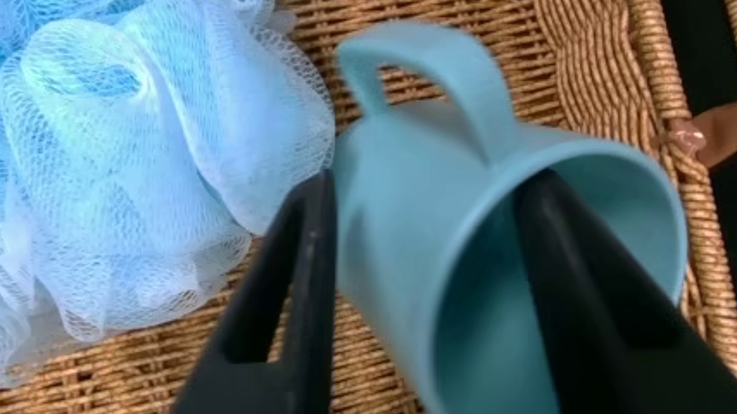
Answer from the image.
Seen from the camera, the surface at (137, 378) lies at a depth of 21 centimeters.
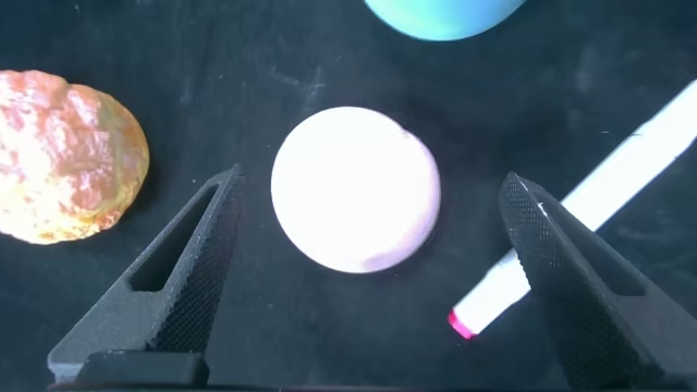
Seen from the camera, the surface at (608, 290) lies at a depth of 8 centimeters.
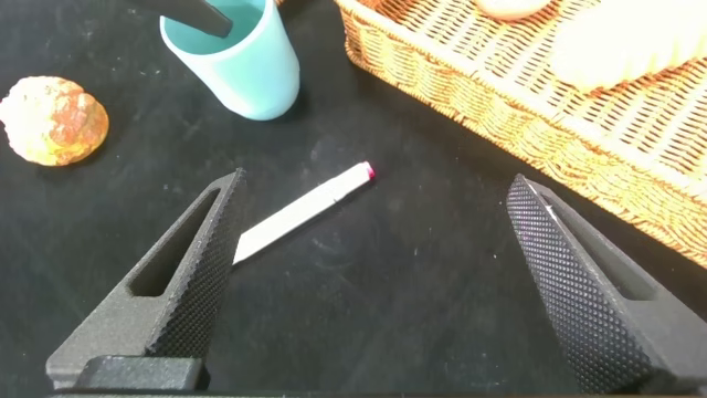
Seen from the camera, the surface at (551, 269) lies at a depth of 10 centimeters.
